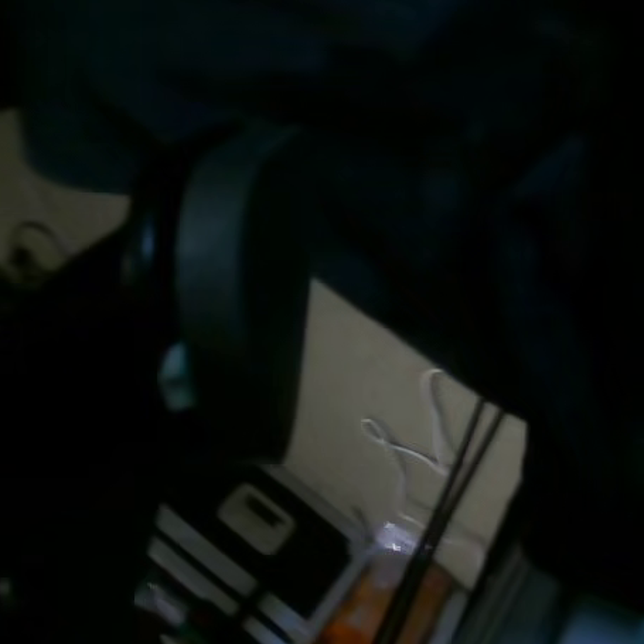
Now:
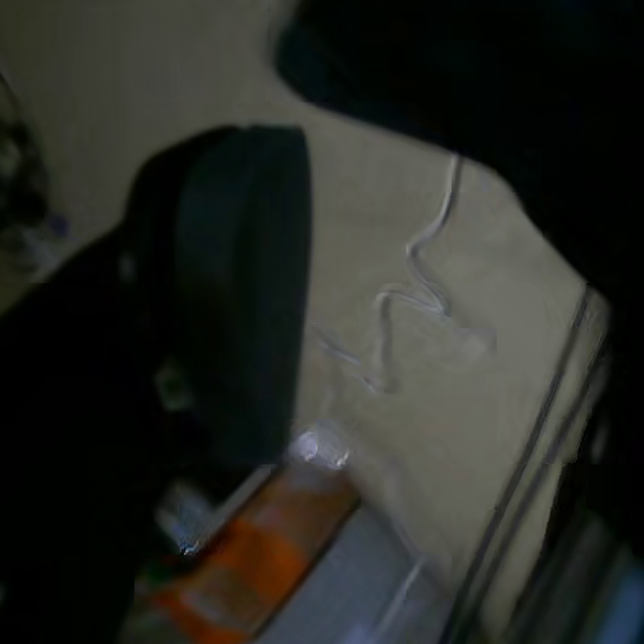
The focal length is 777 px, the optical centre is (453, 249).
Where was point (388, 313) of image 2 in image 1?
[438, 390]
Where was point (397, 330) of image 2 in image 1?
[450, 406]
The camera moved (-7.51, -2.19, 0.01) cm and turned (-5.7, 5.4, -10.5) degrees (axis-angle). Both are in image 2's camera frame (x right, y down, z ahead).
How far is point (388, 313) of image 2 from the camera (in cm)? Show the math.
In image 1: (438, 390)
Lens distortion: small
Corrected for the turn = (438, 390) rotated by (5.7, -5.4, 10.5) degrees = (347, 301)
Disparity in x = 347 - 388 = -41 px
Pixels from centre = 347 - 453 = -106 px
Depth = (focal length * move right - pixels from centre * move ahead) / disparity = (777 * (-7.51) - (-106) * 0.01) / (-41) = (-5835.27 - (-1.06)) / (-41) = -5834.21 / (-41) = 142.3 cm
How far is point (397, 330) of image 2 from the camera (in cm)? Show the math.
In image 1: (450, 406)
Lens distortion: small
Corrected for the turn = (450, 406) rotated by (5.7, -5.4, 10.5) degrees = (356, 318)
Disparity in x = 356 - 397 = -41 px
Pixels from centre = 356 - 453 = -97 px
Depth = (focal length * move right - pixels from centre * move ahead) / disparity = (777 * (-7.51) - (-97) * 0.01) / (-41) = (-5835.27 - (-0.97)) / (-41) = -5834.3 / (-41) = 142.3 cm
